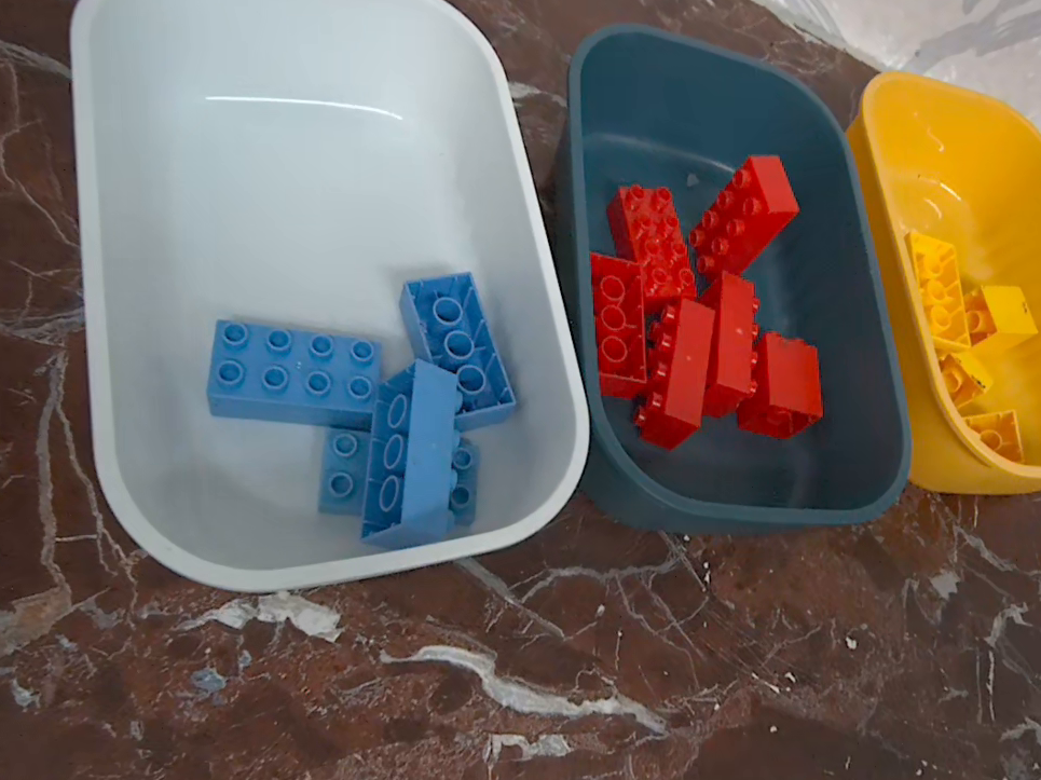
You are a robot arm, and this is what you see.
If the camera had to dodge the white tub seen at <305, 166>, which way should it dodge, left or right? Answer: Right.
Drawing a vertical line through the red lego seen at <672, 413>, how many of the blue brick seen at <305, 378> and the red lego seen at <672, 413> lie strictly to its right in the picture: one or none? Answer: None.
